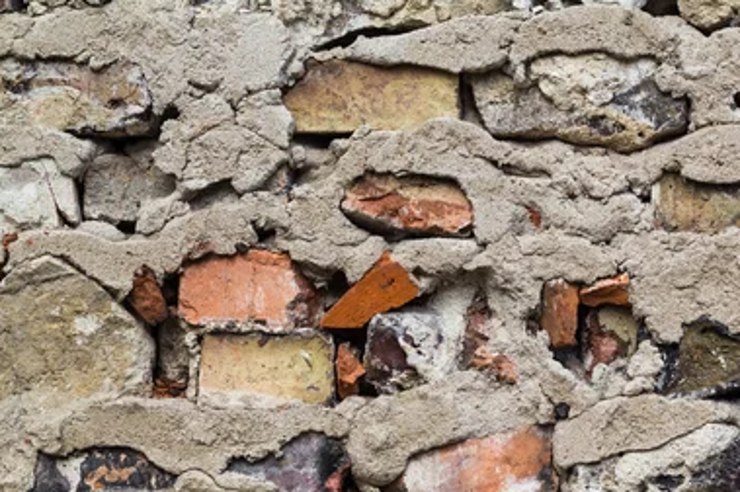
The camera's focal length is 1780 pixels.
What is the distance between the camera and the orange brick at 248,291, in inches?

The depth of the orange brick at 248,291 is 78 inches.

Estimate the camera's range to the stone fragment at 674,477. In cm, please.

Seen from the camera, the stone fragment at 674,477 lies at a depth of 195 centimeters.

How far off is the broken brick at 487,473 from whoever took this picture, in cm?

From where the picture was taken, the broken brick at 487,473 is about 196 centimeters away.

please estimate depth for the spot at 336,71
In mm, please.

The camera is separated from the spot at 336,71 by 2009 millimeters.

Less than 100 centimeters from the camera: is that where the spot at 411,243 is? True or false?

false

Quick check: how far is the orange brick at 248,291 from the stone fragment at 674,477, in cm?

In the real scene, the orange brick at 248,291 and the stone fragment at 674,477 are separated by 51 centimeters, point to point.

